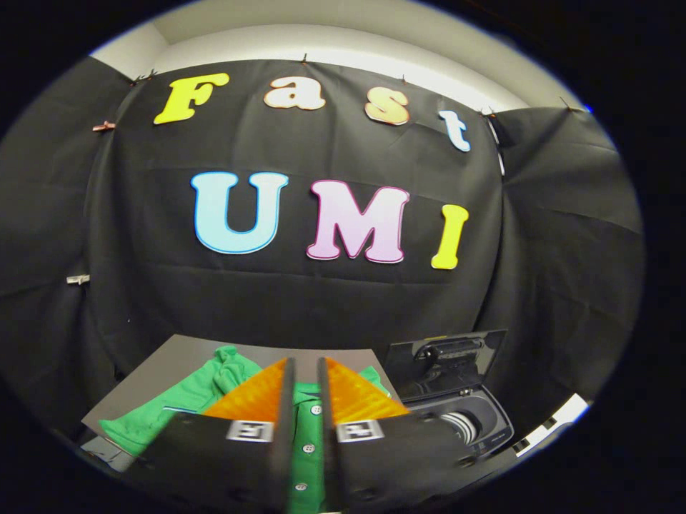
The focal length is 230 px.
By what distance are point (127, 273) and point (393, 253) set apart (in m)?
1.033

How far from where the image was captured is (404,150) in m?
0.825

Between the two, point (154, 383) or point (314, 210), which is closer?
point (154, 383)

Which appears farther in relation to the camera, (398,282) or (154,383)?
(398,282)

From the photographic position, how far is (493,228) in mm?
989

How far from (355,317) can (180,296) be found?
661 mm

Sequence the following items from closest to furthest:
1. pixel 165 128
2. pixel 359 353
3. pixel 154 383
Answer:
pixel 154 383 → pixel 359 353 → pixel 165 128

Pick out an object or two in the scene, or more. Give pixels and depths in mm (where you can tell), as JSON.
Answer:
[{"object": "small dark washing machine", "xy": [475, 428]}, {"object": "green shirt", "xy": [168, 410]}, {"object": "worktop", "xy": [171, 363], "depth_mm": 254}]

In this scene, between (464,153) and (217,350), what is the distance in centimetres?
124.7

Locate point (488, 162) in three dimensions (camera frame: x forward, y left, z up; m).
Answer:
(0.950, -0.785, 0.567)

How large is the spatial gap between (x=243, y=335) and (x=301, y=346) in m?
0.225

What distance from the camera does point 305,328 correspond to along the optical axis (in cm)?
81.6

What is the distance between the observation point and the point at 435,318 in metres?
0.955

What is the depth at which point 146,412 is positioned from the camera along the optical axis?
12.6 centimetres

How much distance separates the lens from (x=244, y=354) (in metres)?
0.345

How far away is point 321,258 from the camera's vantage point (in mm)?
797

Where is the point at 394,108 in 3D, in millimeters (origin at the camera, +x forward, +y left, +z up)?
(793, -251, 732)

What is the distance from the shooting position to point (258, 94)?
0.644 m
